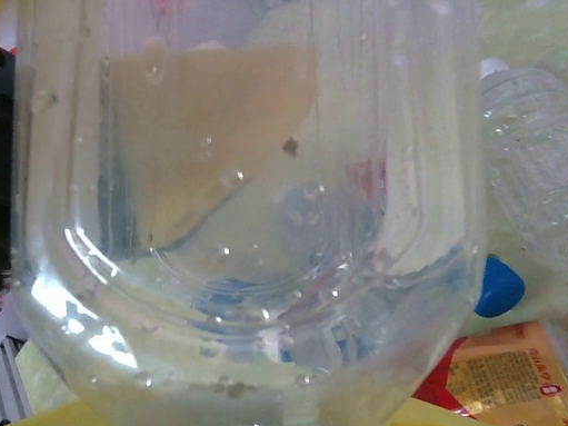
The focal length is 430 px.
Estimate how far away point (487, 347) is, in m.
0.205
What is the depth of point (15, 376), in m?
0.621
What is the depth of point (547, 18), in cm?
35.1
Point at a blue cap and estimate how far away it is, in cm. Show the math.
Position in the image: (498, 287)
Opposite edges: (496, 316), (507, 266)
Apparent size = √((507 − 496)² + (316 − 266)²) = 51 px
True size ≈ 2.8 cm
Distance from the camera = focal length × true size / apparent size = 430 × 2.8 / 51 = 23.6 cm
